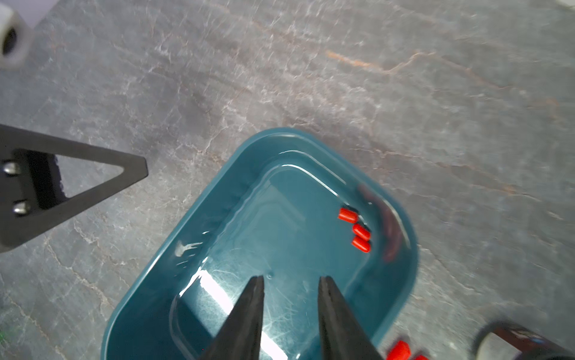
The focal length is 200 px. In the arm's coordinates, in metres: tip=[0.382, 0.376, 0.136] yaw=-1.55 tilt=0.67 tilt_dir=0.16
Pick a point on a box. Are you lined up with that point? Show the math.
Box: at (214, 215)
Where the gripper would land if lowered straight down: (302, 250)
Offset right in the image: about -0.083 m
Offset up in the image: about 0.033 m
Image right, in the arm's axes = (cos(yaw), sin(yaw)) = (cos(-1.55), sin(-1.55)) = (0.021, -1.000)
Image up, in the arm's axes = (-sin(yaw), cos(yaw)) = (1.000, 0.021)
Move = offset right * image right + offset up * image up = -0.083 * (0.021, -1.000) + 0.033 * (1.000, 0.021) = (0.031, 0.084) m
Goal = tip + move = (0.382, 0.376) + (0.031, 0.084) = (0.413, 0.460) m
Length of the move = sqrt(0.031^2 + 0.084^2) = 0.090 m
Lined up (within 0.02 m)? 0.090 >= 0.02, so no
